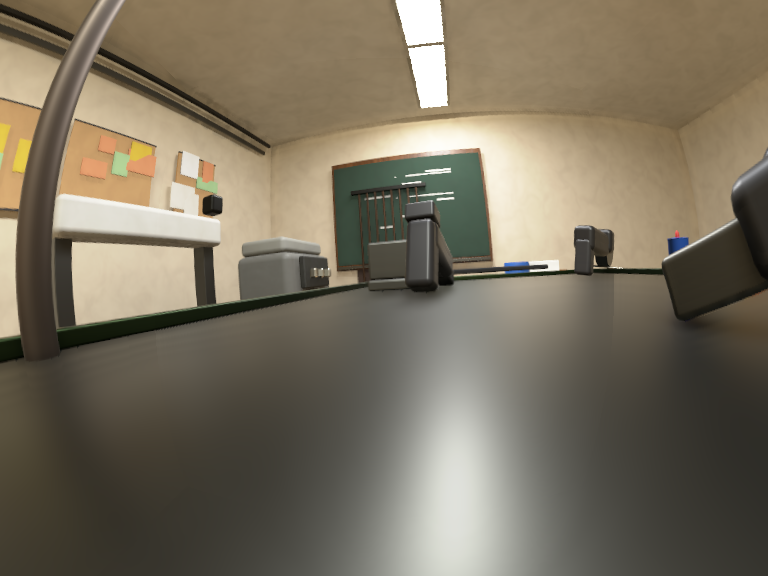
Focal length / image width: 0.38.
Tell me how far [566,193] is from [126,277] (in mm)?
6938

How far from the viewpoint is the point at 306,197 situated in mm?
5594

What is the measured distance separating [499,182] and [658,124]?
455.5 cm

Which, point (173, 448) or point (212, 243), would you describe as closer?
point (173, 448)

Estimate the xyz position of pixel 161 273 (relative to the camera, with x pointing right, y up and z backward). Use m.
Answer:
(-2.937, 0.191, -3.091)

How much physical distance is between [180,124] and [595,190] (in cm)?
722.1

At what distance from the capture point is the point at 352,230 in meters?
5.295

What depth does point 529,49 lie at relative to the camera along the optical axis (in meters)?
2.781

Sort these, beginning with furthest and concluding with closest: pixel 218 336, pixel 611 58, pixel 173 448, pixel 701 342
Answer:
pixel 611 58 > pixel 218 336 > pixel 701 342 > pixel 173 448

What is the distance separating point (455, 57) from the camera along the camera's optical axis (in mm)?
3193

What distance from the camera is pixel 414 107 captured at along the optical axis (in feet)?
15.342

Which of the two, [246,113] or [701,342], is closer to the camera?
[701,342]

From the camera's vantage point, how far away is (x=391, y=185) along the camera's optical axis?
5093mm

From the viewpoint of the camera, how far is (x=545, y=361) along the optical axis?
0.176m

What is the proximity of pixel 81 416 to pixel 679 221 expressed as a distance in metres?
7.710

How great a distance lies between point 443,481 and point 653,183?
7.214 metres

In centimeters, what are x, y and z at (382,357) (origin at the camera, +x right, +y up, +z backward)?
(-0.1, -5.6, -23.1)

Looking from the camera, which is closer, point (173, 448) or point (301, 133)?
point (173, 448)

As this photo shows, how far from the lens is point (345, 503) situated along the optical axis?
2.74 inches

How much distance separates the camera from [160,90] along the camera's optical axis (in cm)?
263.1

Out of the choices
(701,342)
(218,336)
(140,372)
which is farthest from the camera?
(218,336)

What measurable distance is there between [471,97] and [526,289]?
499.8 cm

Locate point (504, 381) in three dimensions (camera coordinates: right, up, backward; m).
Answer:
(0.070, -0.054, -0.154)
